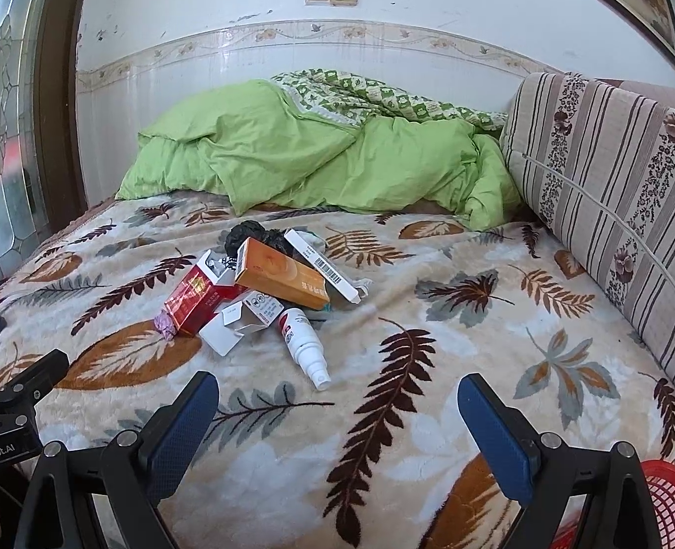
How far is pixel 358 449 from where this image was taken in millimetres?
200

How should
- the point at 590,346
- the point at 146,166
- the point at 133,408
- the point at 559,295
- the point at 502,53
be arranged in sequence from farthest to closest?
the point at 502,53 → the point at 146,166 → the point at 559,295 → the point at 590,346 → the point at 133,408

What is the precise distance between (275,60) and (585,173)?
95.5cm

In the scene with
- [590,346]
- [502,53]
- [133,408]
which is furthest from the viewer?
[502,53]

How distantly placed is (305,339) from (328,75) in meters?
0.854

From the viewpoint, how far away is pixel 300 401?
237 millimetres

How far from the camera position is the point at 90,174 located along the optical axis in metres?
0.925

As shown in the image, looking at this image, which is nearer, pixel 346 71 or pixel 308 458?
pixel 308 458

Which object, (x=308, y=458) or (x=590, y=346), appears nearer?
(x=308, y=458)

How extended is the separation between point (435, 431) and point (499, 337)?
0.537 feet

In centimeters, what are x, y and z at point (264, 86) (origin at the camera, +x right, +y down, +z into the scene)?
(-20.1, -52.2, 71.1)

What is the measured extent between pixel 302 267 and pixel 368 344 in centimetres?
11.0

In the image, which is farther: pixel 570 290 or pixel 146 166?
pixel 146 166

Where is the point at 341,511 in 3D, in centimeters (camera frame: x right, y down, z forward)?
(0.3, 15.9, 16.0)

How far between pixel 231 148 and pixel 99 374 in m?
0.575

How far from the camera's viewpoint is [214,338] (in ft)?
0.890

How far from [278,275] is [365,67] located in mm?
904

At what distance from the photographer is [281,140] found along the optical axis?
657 millimetres

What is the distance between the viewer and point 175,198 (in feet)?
2.314

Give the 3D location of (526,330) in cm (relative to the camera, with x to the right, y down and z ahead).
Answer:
(23.9, 6.9, 32.8)

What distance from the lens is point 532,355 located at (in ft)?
0.939

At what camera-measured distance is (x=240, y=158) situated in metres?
0.640

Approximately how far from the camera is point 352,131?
69.3 centimetres
